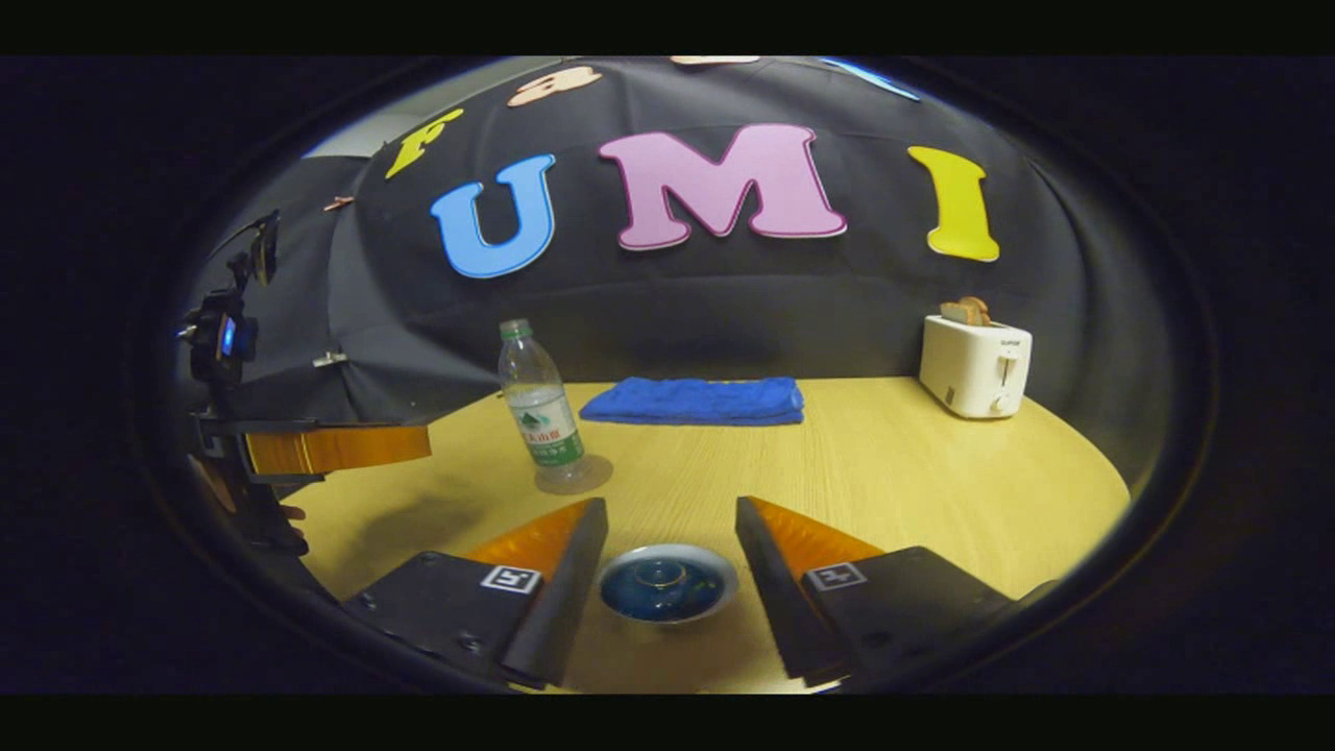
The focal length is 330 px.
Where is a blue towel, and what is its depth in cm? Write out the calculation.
Pixel: (688, 400)
Endpoints: (590, 401), (803, 401)
Size in the image = 803 - 590 = 213 px
Real size ~ 36.3 cm
Depth = focal length * real size / size in the image = 330 * 36.3 / 213 = 56.2 cm
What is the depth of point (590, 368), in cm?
69.7
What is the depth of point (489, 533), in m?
0.28
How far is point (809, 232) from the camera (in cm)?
48.1
